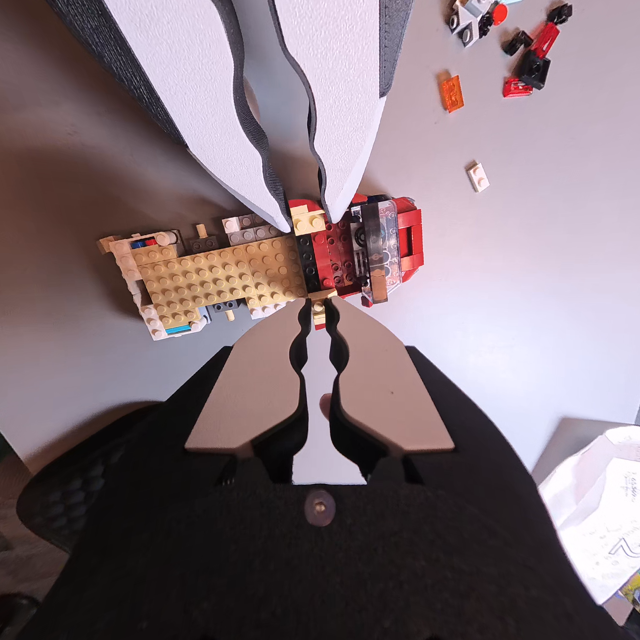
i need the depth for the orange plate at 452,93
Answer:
Approx. 6.3 inches.
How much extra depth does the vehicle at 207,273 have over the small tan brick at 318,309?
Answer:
Approx. 0.9 inches.
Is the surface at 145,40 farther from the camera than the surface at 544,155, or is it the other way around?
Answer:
The surface at 544,155.
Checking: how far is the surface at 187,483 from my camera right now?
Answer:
Approx. 2.2 inches.
